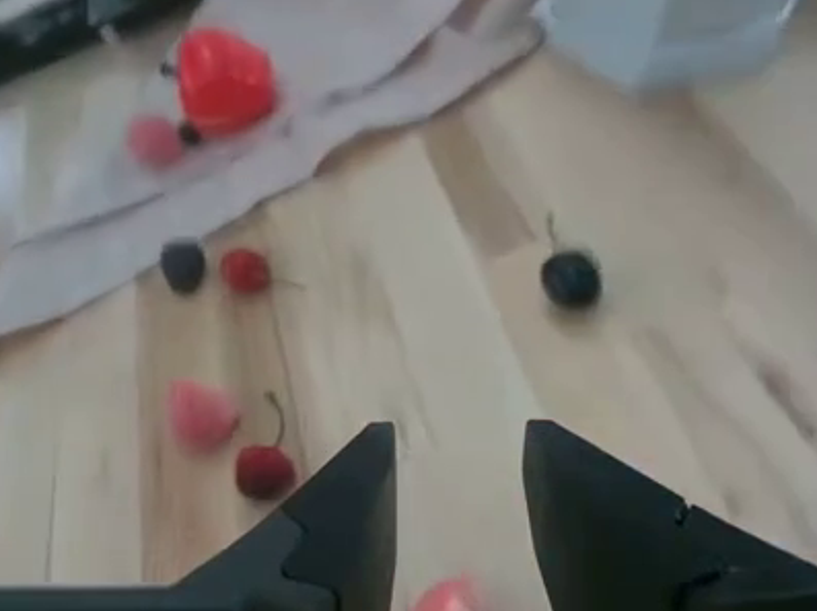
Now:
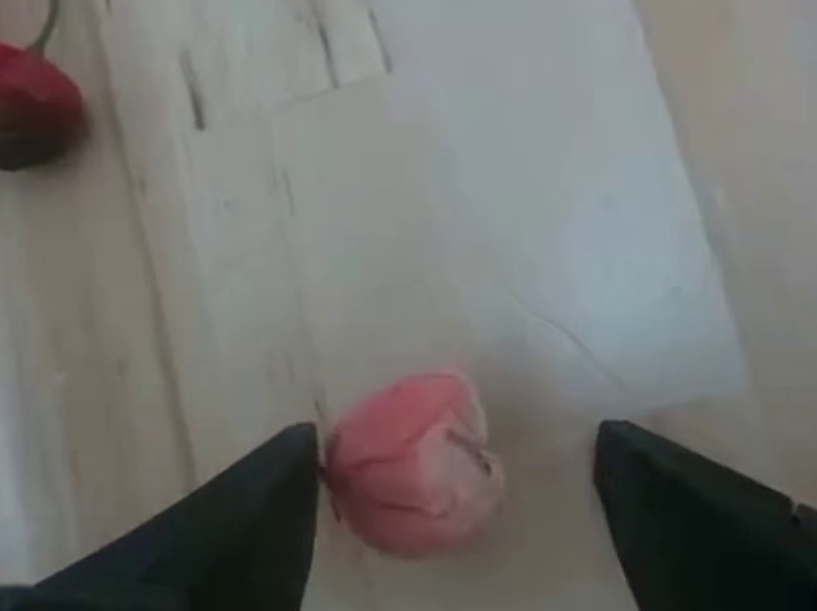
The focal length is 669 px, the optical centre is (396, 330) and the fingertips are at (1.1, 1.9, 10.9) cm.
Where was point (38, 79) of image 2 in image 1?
[276, 460]
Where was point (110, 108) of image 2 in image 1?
[304, 469]
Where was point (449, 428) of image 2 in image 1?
[461, 602]
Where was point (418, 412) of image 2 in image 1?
[446, 590]
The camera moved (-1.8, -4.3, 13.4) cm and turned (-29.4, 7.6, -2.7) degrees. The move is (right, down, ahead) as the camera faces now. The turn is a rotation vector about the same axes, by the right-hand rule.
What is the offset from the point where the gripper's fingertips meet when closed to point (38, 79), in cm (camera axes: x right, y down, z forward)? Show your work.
Same point in image 1: (276, 460)
Lens distortion: small
With the camera's turn undone = (276, 460) rotated by (29.4, -7.6, 2.7) degrees = (175, 97)
Disparity in x = 175 - 38 = 137 px
Pixels from centre = 175 - 396 = -221 px
Depth = (focal length × move right - pixels from centre × move ahead) / disparity = (669 × (-1.8) - (-221) × 13.4) / 137 = (-1204.2 - (-2961.4)) / 137 = 1757.2 / 137 = 12.8 cm
Right of the camera = (x - centre x) × depth / focal length = (38 - 396) × 12.8 / 669 = -6.8 cm
Down from the camera = (y - centre y) × depth / focal length = (79 - 330) × 12.8 / 669 = -4.8 cm
From the fingertips = (right, down, depth) - fingertips = (-6.8, -4.8, 12.8) - (1.1, 1.9, 10.9) = (-7.9, -6.7, 1.9) cm
Is that point where the fingertips would close? no
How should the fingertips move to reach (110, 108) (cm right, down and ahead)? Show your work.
Same point in image 1: (304, 469)
Lens distortion: small
With the camera's turn undone = (304, 469) rotated by (29.4, -7.6, 2.7) degrees = (207, 108)
Disparity in x = 207 - 110 = 97 px
Pixels from centre = 207 - 396 = -189 px
Depth = (focal length × move right - pixels from centre × move ahead) / disparity = (669 × (-1.8) - (-189) × 13.4) / 97 = (-1204.2 - (-2532.6)) / 97 = 1328.4 / 97 = 13.7 cm
Right of the camera = (x - centre x) × depth / focal length = (110 - 396) × 13.7 / 669 = -5.9 cm
Down from the camera = (y - centre y) × depth / focal length = (108 - 330) × 13.7 / 669 = -4.5 cm
From the fingertips = (right, down, depth) - fingertips = (-5.9, -4.5, 13.7) - (1.1, 1.9, 10.9) = (-7.0, -6.4, 2.8) cm
Is that point where the fingertips would close? no
